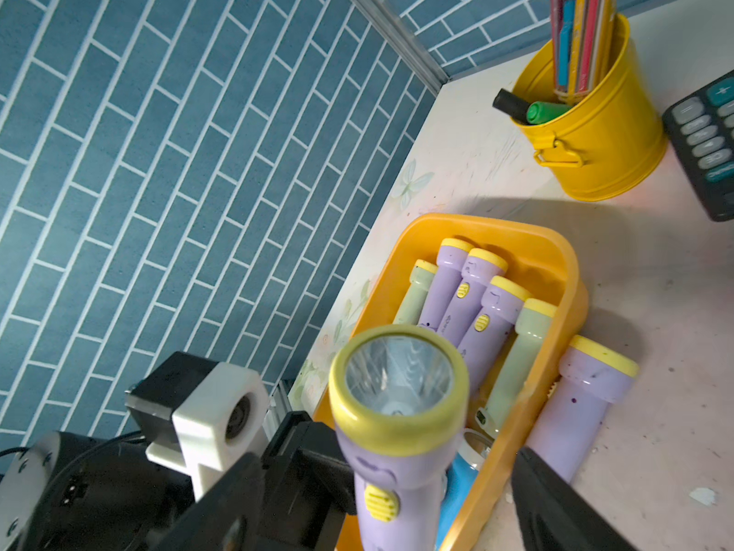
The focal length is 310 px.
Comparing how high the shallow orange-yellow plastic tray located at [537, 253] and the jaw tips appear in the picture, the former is higher.
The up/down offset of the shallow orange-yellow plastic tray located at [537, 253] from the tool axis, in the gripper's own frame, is 2 cm down.
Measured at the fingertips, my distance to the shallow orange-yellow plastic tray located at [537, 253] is 27 cm.
